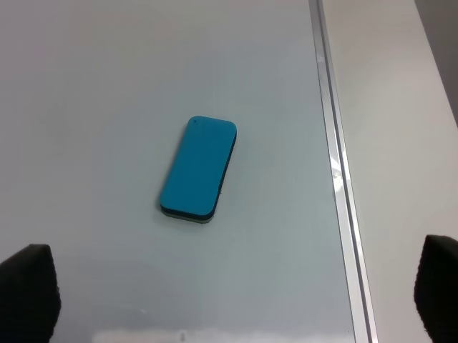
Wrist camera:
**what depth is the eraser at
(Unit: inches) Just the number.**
15.9

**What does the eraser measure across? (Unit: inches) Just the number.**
2.0

